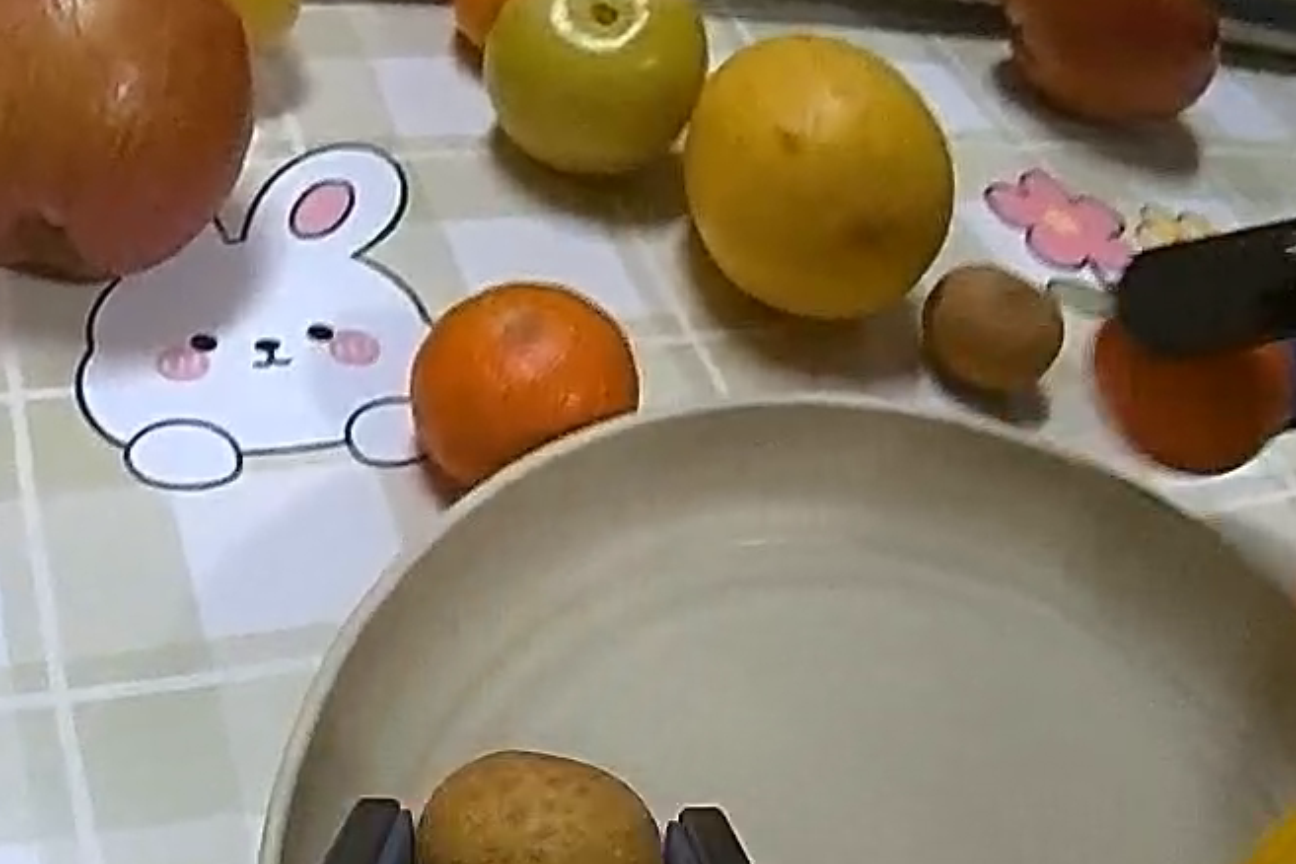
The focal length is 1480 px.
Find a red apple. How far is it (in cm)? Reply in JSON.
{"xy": [1107, 0], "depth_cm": 35.3}
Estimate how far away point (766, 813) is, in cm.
21.3
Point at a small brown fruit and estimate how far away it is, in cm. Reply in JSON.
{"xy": [991, 326], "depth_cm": 28.3}
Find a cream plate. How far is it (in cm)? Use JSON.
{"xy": [857, 651], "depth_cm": 23.4}
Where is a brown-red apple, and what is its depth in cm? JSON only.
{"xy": [72, 101], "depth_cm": 22.9}
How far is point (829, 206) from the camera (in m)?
0.266
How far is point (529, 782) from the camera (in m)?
0.150
